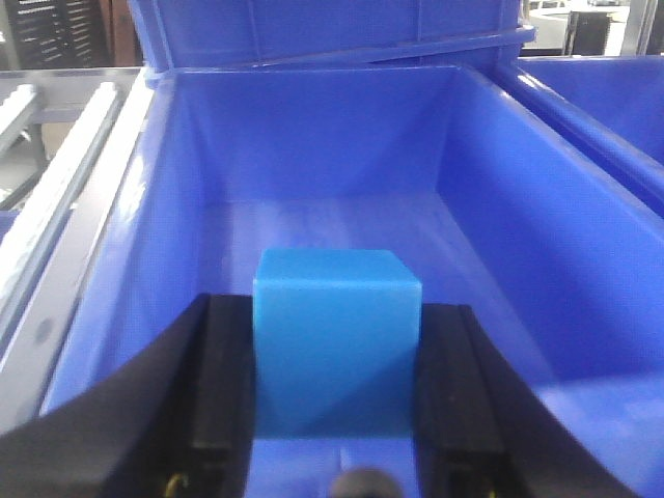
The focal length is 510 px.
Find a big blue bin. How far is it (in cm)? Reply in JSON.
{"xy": [498, 197], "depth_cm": 52.4}
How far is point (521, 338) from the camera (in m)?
0.473
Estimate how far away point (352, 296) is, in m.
0.100
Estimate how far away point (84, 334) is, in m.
0.252
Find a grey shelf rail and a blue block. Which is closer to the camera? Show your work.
Grey shelf rail: pixel (61, 197), depth ≈ 70.5 cm
Blue block: pixel (336, 338), depth ≈ 10.2 cm
Depths: 10.2 < 70.5
Closer to the camera: blue block
